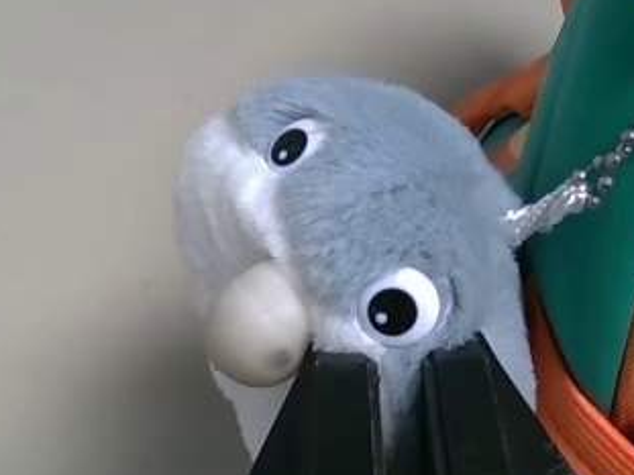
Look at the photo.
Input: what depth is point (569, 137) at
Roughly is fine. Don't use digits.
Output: Thirteen centimetres.
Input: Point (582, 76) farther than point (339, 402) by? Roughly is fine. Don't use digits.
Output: Three centimetres.
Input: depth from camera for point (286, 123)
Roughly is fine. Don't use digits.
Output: Twelve centimetres.
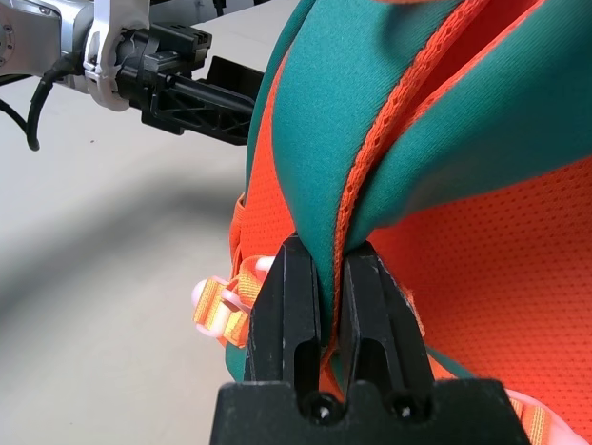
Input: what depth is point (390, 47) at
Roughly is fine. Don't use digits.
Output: Nine centimetres.
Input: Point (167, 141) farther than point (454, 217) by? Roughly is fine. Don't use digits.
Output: Thirty-three centimetres.
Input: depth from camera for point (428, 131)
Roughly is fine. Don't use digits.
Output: Nine centimetres.
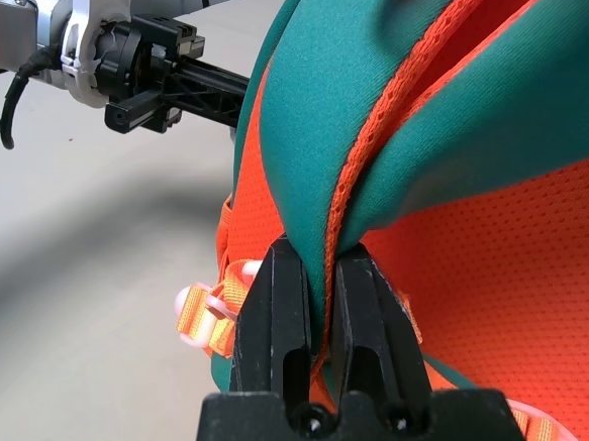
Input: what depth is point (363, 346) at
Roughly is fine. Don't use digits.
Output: Eight centimetres.
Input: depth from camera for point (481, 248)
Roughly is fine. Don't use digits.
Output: Fifteen centimetres.
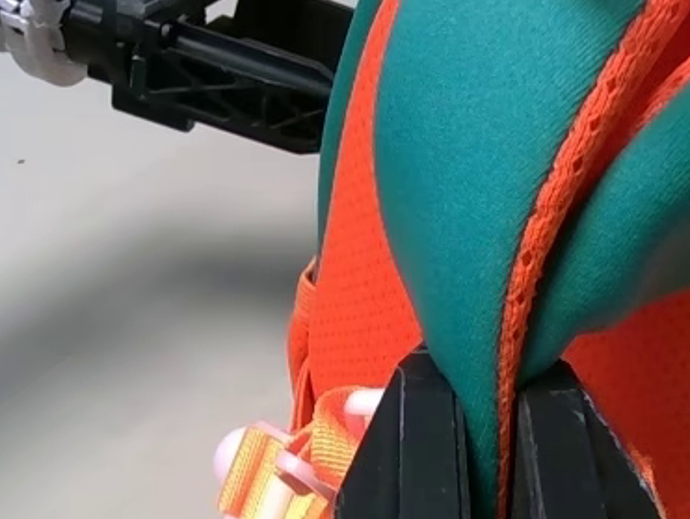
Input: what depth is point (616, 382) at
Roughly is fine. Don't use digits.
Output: Fifteen centimetres.
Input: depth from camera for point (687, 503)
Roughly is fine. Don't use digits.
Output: Fifteen centimetres.
